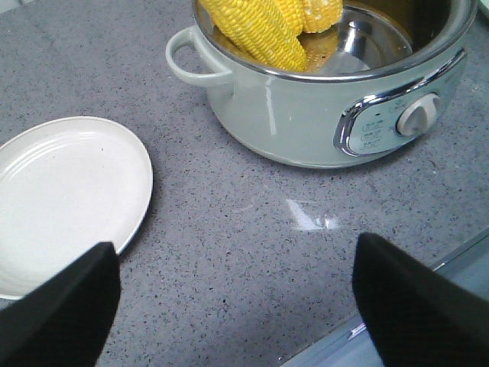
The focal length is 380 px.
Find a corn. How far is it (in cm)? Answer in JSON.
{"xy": [255, 26], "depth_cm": 30.6}
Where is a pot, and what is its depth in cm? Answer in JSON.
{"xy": [344, 114], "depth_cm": 28.8}
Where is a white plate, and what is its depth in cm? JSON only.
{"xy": [77, 173], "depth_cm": 40.6}
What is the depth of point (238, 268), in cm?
34.0
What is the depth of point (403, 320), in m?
0.091
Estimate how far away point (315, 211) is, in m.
0.361
